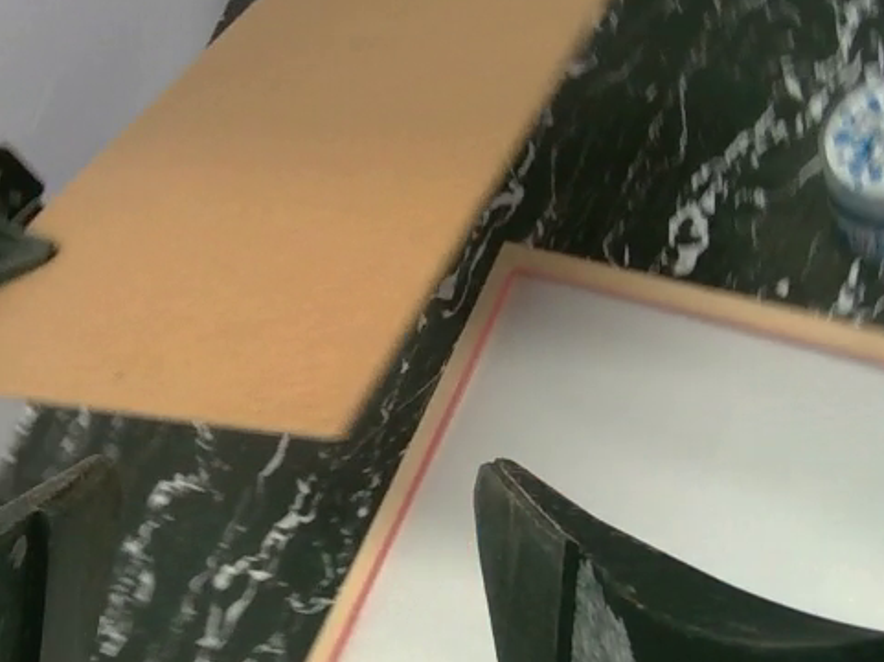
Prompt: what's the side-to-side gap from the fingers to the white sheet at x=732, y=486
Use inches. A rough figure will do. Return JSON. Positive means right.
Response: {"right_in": 8}

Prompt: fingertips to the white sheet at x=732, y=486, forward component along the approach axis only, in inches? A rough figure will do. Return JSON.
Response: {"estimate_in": 5}

